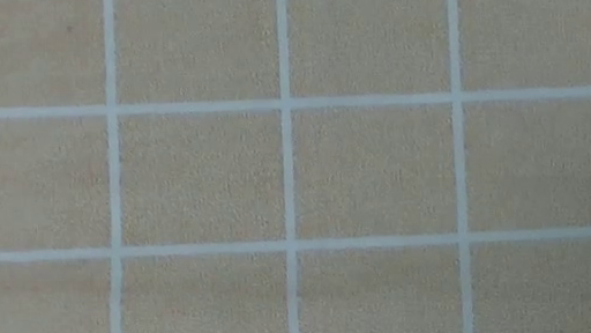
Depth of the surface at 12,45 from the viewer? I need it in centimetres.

30.0 cm

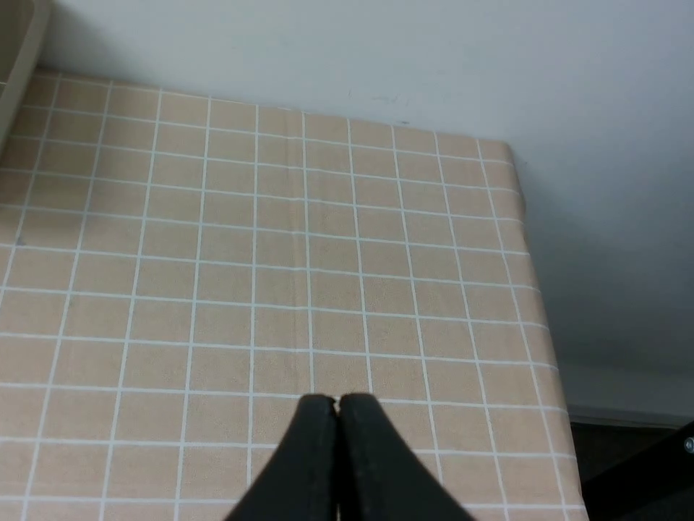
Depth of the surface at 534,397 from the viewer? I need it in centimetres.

55.6 cm

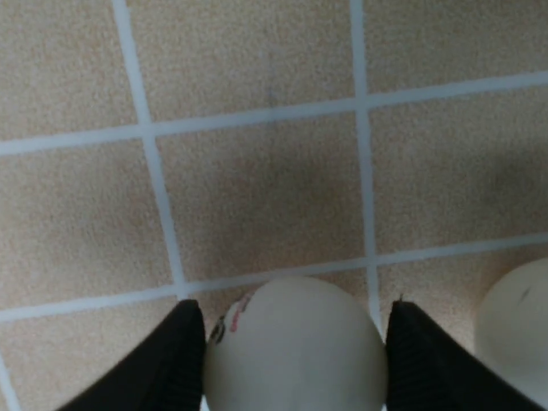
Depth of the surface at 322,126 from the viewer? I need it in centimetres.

11.5 cm

